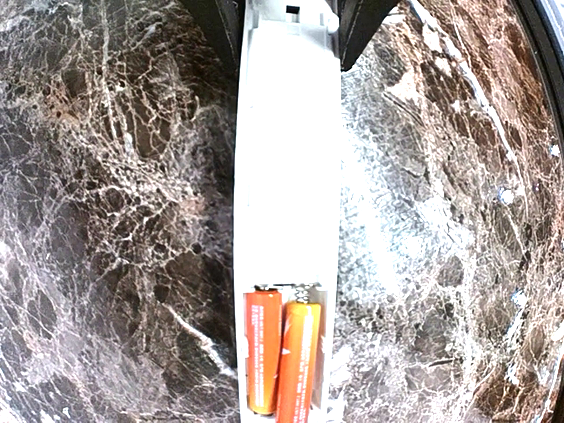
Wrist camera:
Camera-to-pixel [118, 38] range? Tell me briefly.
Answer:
Estimated at 0.086 metres.
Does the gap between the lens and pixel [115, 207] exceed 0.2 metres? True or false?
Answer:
false
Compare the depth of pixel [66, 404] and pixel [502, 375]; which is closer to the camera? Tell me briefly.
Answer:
Pixel [66, 404] is in front.
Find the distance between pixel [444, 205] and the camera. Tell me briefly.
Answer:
Somewhere near 0.120 metres.
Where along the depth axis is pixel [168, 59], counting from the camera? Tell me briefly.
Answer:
Roughly 0.091 metres from the viewpoint.
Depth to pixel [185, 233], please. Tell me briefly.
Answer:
0.097 metres, roughly.
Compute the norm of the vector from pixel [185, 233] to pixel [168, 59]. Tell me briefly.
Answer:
Close to 0.062 metres.
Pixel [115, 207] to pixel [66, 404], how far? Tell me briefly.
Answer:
roughly 0.093 metres
